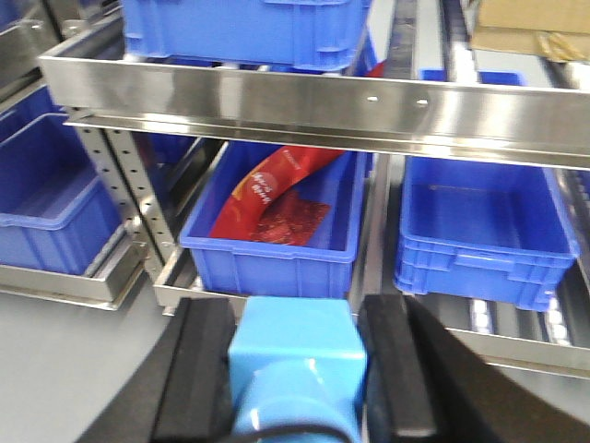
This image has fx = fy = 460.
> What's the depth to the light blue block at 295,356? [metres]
Roughly 0.096m.
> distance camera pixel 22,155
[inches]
It's about 54.1in away.
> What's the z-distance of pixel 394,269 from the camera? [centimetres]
The camera is 111.8cm from pixel 394,269.
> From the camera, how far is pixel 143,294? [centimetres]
I'd estimate 126.8cm.
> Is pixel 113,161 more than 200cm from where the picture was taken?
no
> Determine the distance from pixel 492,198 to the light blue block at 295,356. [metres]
I'd say 1.293m.
